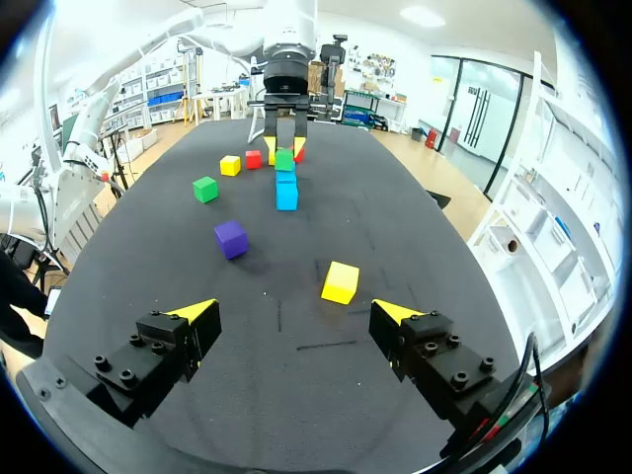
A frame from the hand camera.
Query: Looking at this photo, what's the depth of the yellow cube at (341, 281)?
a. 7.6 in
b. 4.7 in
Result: a.
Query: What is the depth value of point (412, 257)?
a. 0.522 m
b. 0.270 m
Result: b.
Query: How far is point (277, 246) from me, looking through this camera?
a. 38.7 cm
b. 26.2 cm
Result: b.
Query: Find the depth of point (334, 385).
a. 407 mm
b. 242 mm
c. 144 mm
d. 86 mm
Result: c.
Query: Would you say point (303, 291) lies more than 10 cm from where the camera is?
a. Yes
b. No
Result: a.
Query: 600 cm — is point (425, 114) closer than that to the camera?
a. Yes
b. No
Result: a.
